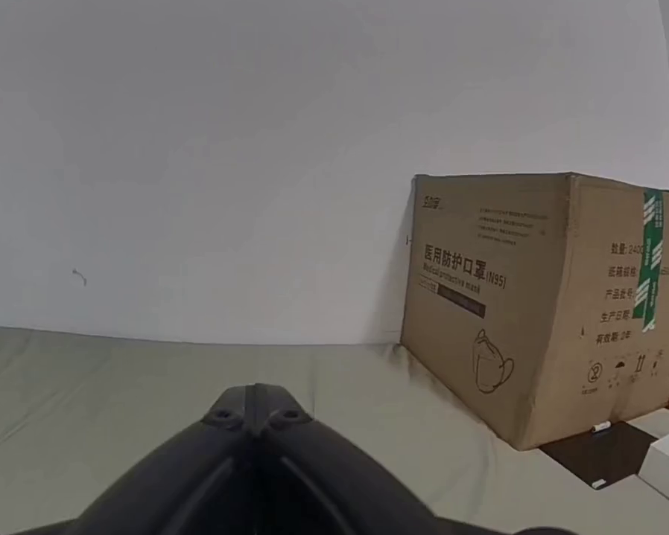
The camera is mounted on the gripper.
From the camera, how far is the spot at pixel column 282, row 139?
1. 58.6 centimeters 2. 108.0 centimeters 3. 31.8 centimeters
2
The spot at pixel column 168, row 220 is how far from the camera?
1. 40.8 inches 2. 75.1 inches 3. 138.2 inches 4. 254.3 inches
1
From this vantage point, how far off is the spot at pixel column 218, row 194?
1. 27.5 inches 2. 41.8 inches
2
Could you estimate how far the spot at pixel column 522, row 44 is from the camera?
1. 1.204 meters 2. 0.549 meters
1
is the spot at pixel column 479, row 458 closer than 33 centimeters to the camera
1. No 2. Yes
1
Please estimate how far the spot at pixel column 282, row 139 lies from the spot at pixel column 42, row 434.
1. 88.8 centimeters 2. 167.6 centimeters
1
